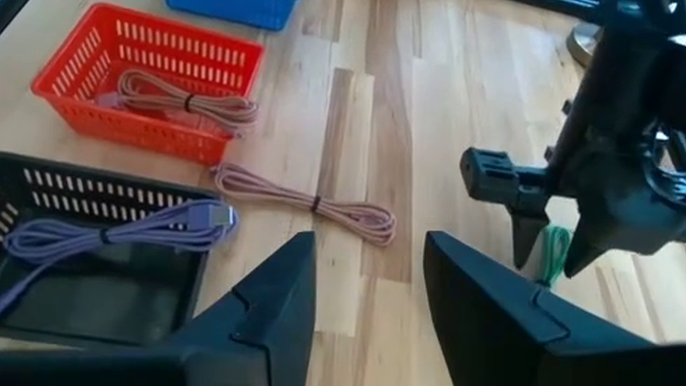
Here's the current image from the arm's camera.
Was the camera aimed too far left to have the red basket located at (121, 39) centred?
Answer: no
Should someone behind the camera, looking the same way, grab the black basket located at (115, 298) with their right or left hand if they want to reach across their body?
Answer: right
